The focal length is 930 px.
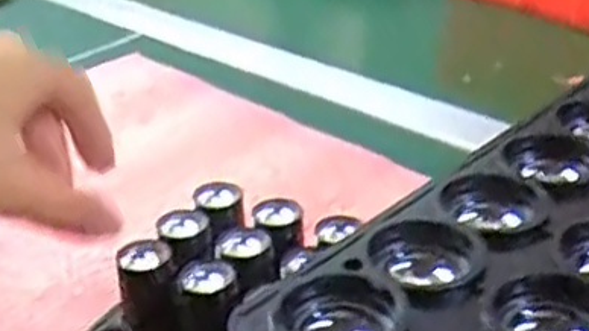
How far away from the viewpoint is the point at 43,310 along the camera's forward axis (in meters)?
0.409

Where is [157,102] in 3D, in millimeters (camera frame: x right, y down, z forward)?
(-86, -40, 591)

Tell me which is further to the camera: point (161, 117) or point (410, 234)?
point (161, 117)

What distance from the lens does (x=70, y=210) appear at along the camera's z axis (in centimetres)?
34.2

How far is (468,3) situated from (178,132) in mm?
320

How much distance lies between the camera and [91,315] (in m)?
0.401

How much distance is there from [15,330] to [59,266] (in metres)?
0.046

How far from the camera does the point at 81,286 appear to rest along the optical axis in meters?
0.419

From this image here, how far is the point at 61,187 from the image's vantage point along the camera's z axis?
0.334m

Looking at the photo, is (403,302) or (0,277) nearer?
(403,302)

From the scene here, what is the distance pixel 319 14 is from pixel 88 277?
0.764 m

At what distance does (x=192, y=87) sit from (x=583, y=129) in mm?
369

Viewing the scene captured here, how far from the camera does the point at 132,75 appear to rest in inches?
24.37

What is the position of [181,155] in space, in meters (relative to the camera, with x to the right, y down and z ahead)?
(-0.064, -0.006, 0.528)

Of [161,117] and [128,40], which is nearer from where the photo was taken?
[161,117]

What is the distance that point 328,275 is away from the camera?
0.194m

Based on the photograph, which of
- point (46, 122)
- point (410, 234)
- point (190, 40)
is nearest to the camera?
point (410, 234)

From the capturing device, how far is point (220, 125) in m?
0.551

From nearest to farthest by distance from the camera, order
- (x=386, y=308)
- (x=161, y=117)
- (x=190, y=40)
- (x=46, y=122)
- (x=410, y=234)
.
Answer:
(x=386, y=308) → (x=410, y=234) → (x=46, y=122) → (x=161, y=117) → (x=190, y=40)

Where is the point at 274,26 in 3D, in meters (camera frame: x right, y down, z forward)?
(-0.025, -0.171, 1.151)

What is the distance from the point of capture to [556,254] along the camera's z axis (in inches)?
7.87

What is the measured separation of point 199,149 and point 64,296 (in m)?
0.142
